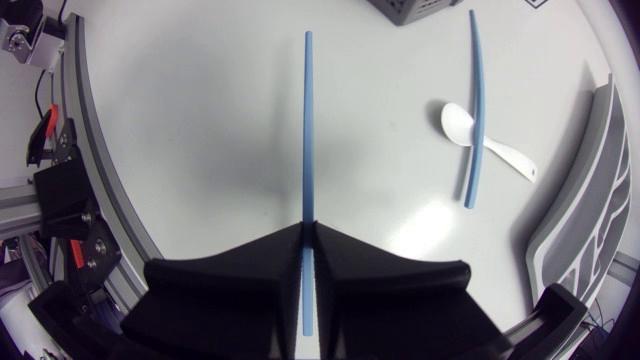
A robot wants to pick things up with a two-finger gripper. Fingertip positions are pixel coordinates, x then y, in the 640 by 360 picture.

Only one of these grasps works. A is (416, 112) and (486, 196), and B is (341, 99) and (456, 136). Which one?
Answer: A

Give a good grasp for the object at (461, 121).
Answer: [[424, 106], [490, 130]]

